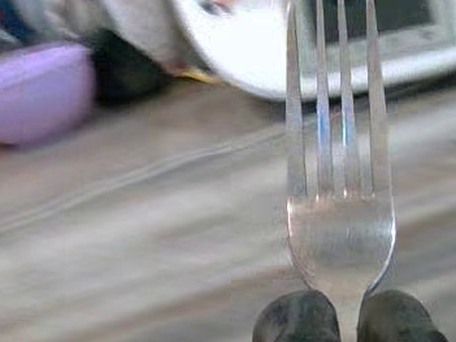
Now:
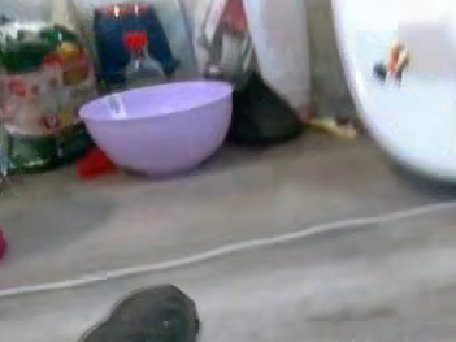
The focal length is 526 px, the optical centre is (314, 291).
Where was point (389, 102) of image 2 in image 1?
[221, 33]
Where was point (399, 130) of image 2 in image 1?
[235, 61]
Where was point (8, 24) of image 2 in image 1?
out of view
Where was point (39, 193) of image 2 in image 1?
out of view
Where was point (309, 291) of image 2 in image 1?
[160, 216]
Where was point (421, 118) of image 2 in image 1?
[254, 47]
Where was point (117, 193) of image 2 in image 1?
out of view
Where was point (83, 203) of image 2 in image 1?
out of view
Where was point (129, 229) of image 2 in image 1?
out of view
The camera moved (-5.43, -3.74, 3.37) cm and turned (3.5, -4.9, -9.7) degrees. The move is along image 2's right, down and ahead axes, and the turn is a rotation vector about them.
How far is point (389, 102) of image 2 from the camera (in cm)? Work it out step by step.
Match in image 1: (221, 33)
Lens distortion: small
With the camera's turn undone = (221, 33) rotated by (-3.5, 4.9, 9.7) degrees = (309, 66)
Shift in x = 309 - 389 = -80 px
Pixels from centre = 309 - 314 = -5 px
Depth = (focal length * move right - pixels from centre * move ahead) / shift = (526 * (-5.43) - (-5) * 3.37) / (-80) = (-2856.18 - (-16.85)) / (-80) = -2839.33 / (-80) = 35.5 cm
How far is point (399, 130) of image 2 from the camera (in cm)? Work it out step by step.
Match in image 1: (235, 61)
Lens distortion: small
With the camera's turn undone = (235, 61) rotated by (-3.5, 4.9, 9.7) degrees = (318, 94)
Shift in x = 318 - 399 = -81 px
Pixels from centre = 318 - 314 = 4 px
Depth = (focal length * move right - pixels from centre * move ahead) / shift = (526 * (-5.43) - 4 * 3.37) / (-81) = (-2856.18 - 13.48) / (-81) = -2869.66 / (-81) = 35.4 cm
